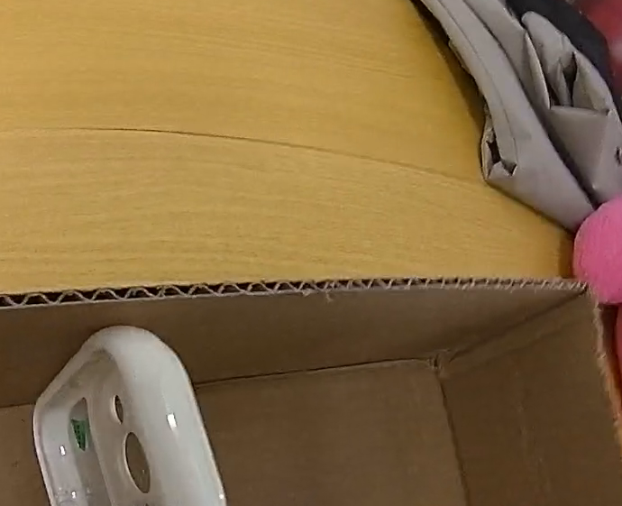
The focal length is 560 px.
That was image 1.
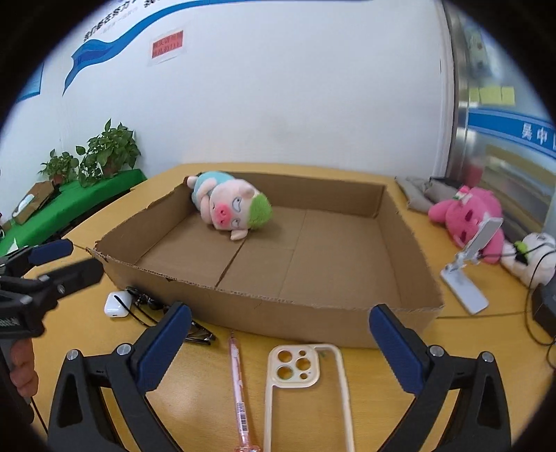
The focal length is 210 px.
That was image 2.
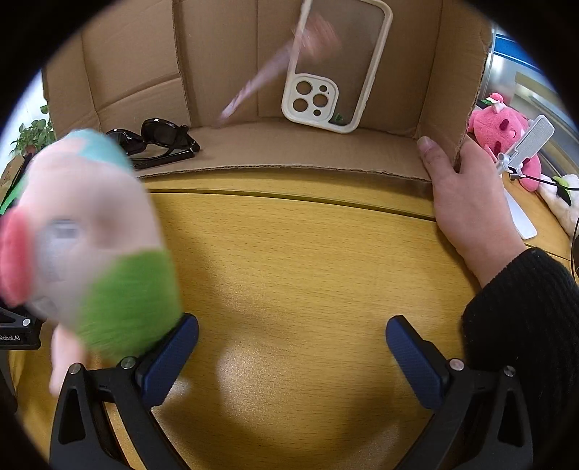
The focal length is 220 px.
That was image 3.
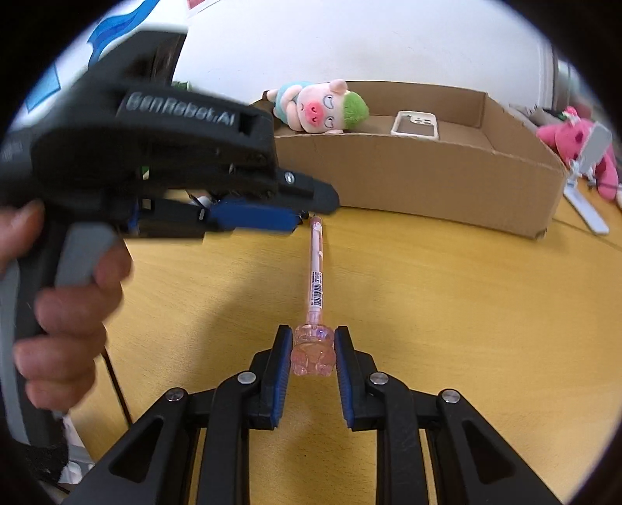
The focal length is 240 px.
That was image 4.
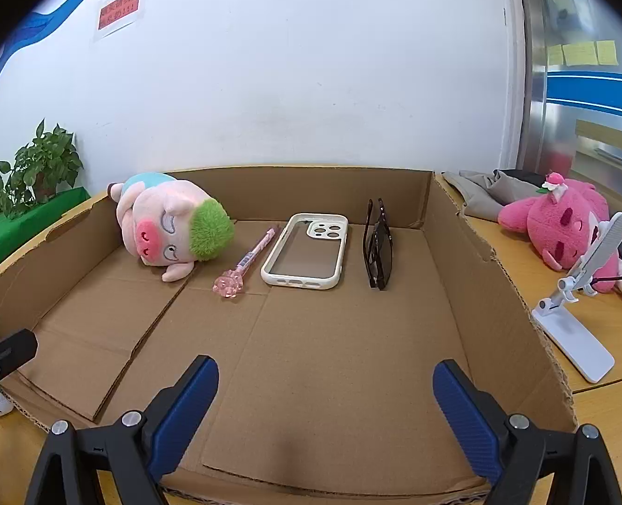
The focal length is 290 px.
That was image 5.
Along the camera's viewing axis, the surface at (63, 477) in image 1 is 5.0 inches out.
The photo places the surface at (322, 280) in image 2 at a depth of 11.5 inches.
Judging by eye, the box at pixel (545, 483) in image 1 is 7.5 inches from the camera.
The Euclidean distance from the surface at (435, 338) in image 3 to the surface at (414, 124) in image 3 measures 8.0 inches.
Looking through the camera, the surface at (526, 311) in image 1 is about 7.6 inches away.
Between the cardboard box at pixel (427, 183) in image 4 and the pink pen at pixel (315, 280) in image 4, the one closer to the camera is the pink pen.
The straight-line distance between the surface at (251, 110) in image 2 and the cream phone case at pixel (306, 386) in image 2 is 38.9 inches.
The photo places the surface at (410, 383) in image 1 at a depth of 9.0 inches.
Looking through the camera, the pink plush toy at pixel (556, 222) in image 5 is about 11.2 inches away.
